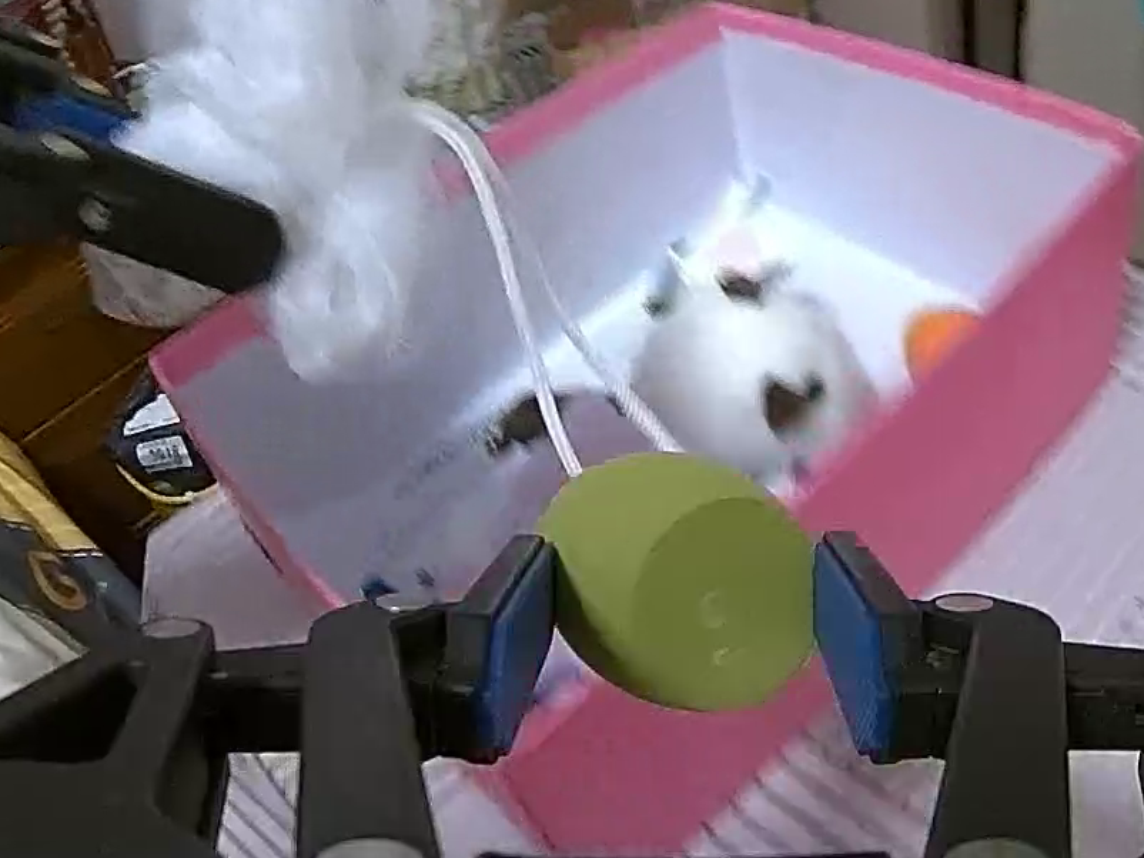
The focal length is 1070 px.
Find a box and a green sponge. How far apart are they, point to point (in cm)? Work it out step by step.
Box: pixel (923, 474), depth ≈ 29.0 cm
Green sponge: pixel (681, 583), depth ≈ 13.6 cm
Difference in the image plane ≈ 6.9 cm
Depth difference = 29.0 − 13.6 = 15.4 cm
Total distance = √(difference in the image plane² + depth difference²) = √(6.9² + 15.4²) = 16.9 cm
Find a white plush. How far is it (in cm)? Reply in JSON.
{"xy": [753, 361], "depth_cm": 34.0}
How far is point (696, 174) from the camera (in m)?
0.48
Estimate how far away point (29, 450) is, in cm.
106.0
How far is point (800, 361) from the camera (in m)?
0.34
